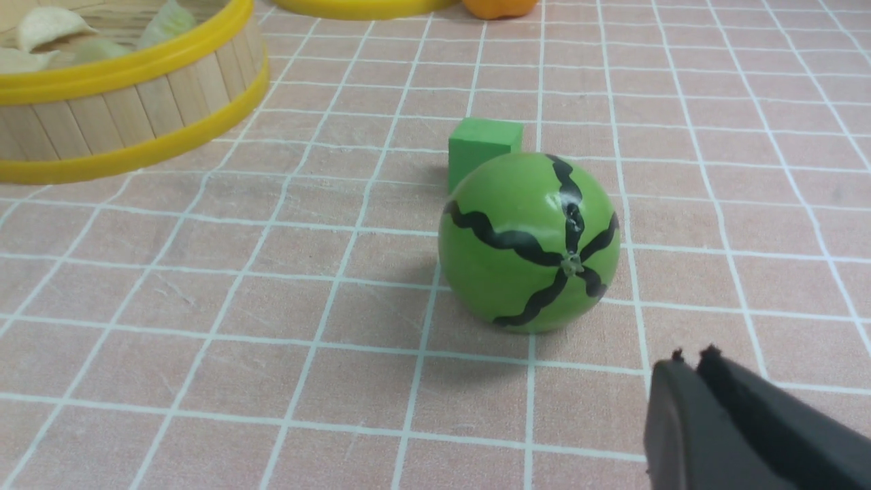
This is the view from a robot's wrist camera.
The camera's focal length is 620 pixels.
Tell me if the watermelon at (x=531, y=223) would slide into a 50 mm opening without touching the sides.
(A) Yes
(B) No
(B)
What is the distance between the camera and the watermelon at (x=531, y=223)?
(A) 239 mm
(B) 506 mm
(A)
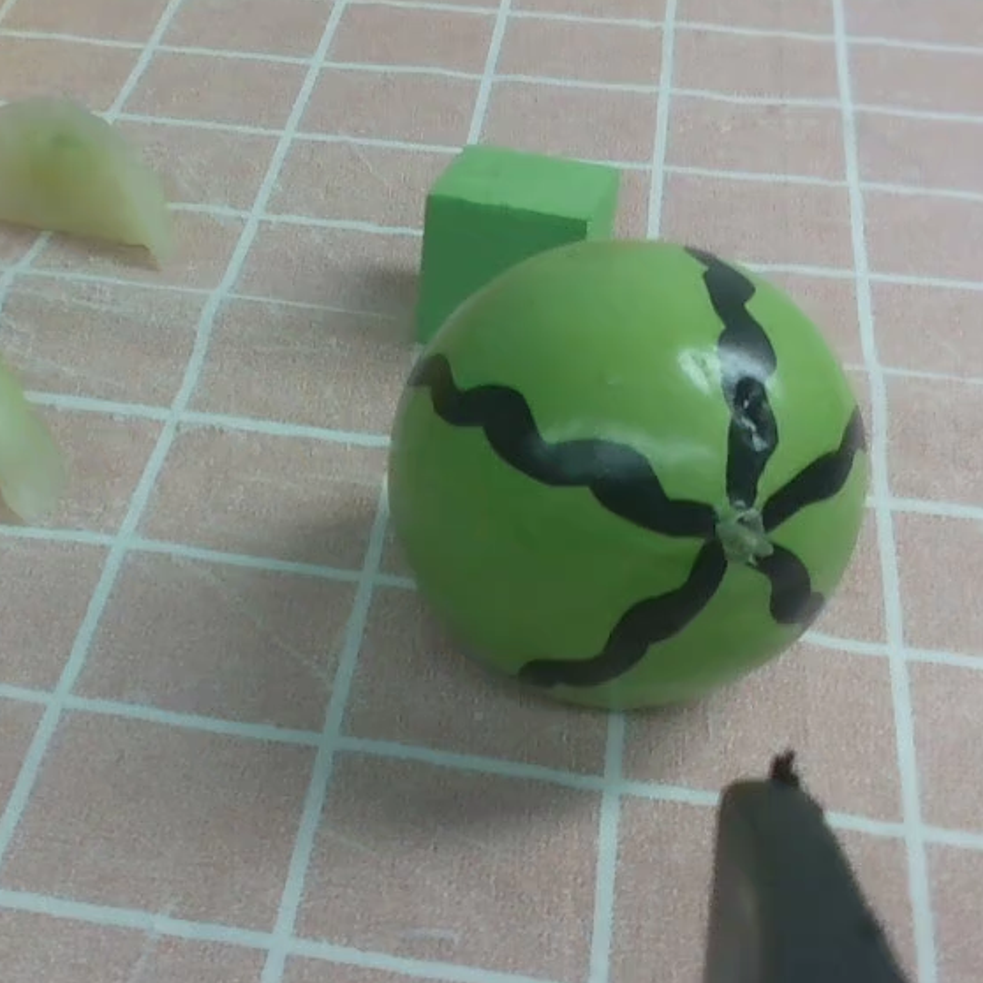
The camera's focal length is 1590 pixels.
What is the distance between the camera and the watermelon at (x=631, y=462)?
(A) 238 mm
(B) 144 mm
(A)
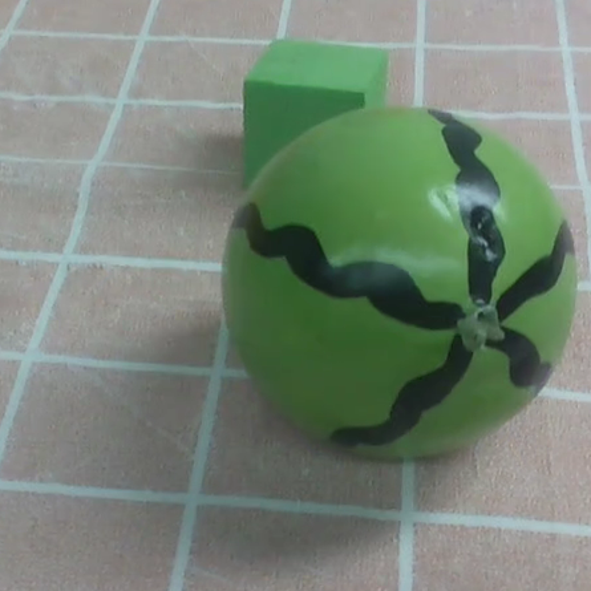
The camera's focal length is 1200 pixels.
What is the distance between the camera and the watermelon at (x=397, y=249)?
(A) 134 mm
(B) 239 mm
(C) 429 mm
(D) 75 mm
(B)
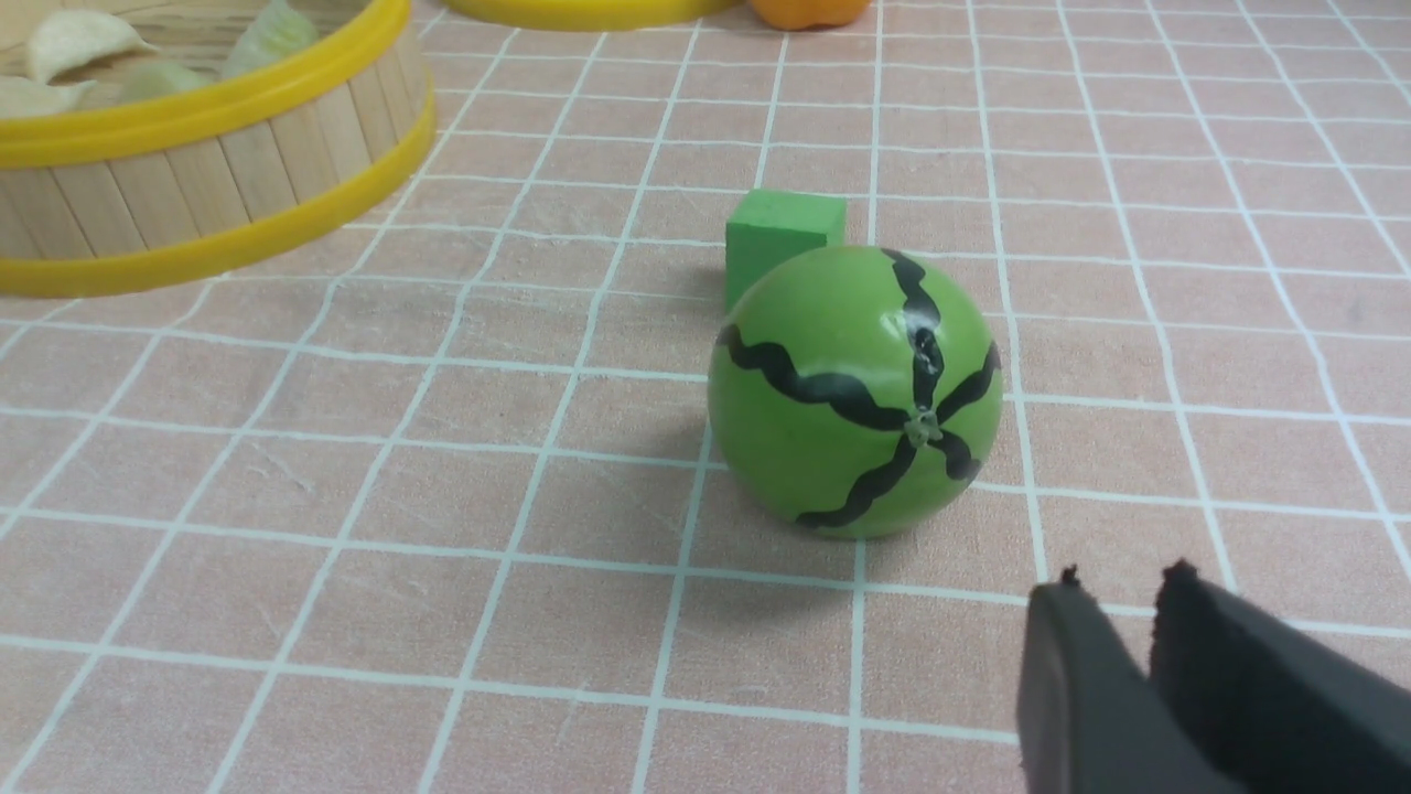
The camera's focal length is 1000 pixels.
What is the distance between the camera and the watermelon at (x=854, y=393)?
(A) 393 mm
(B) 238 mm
(B)
